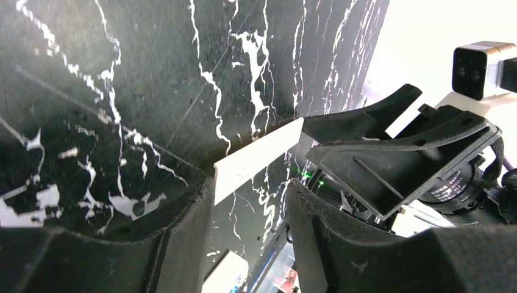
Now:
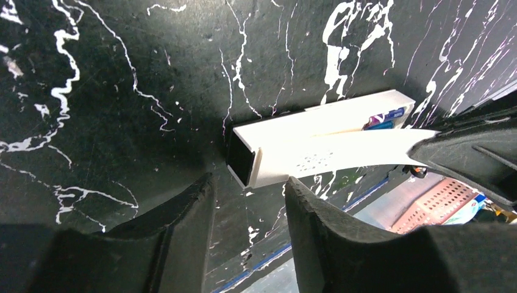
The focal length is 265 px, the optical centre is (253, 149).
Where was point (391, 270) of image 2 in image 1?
on the gripper
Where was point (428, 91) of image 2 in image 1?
[268, 212]
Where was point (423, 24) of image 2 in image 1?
[228, 223]
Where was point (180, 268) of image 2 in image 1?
on the gripper
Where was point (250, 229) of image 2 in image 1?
out of view
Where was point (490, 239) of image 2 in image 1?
on the gripper
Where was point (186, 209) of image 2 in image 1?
on the gripper
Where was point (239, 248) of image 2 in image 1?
out of view
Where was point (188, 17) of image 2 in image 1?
out of view
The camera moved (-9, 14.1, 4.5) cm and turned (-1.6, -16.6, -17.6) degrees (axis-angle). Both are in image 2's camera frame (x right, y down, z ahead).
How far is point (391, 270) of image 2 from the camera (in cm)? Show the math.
In image 1: it moves with the camera, so can't triangulate
Depth by eye: about 4.3 cm
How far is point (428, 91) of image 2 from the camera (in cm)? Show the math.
In image 1: (268, 212)
Lens distortion: small
Without the rotation = (268, 212) rotated by (1.6, 16.6, 17.6) degrees = (327, 221)
Disparity in y = 221 - 91 = 130 px
Pixels from centre = 221 - 149 = 72 px
Depth = (focal length * move down - pixels from centre * move ahead) / disparity = (265 * 14.1 - 72 * 4.5) / 130 = (3736.5 - 324) / 130 = 3412.5 / 130 = 26.2 cm
